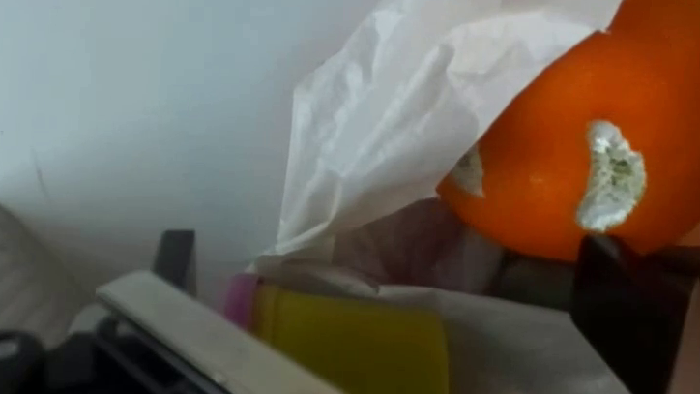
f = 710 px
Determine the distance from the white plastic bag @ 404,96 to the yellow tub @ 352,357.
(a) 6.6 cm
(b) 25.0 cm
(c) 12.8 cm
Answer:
(a) 6.6 cm
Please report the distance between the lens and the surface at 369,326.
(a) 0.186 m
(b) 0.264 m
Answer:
(a) 0.186 m
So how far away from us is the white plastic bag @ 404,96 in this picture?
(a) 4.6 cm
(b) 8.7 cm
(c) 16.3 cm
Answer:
(c) 16.3 cm
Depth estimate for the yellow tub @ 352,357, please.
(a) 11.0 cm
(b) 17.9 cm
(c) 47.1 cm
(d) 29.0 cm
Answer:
(b) 17.9 cm
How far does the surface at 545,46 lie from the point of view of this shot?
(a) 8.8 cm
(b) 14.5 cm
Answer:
(b) 14.5 cm
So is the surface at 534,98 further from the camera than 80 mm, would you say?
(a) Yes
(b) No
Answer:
(a) Yes
